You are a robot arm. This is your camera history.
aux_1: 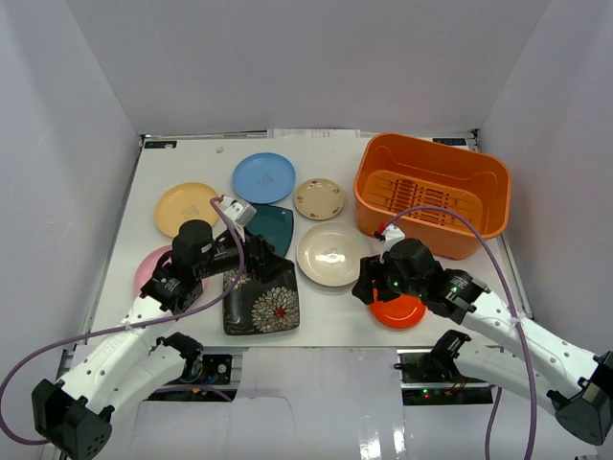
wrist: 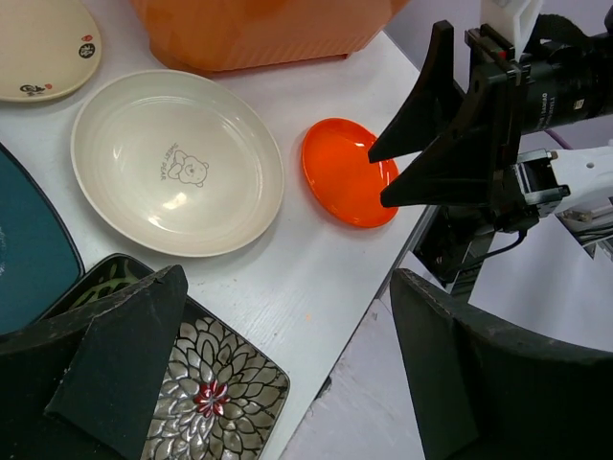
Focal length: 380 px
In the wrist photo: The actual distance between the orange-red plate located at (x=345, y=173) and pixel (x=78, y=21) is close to 12.9 in.
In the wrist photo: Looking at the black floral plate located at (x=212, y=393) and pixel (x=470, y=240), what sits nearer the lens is the black floral plate located at (x=212, y=393).
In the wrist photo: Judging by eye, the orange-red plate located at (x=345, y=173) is 19.0 in from the camera.
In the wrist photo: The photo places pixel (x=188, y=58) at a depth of 15.2 in.
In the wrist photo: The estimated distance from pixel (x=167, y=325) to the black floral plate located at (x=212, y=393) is 8.1 in.
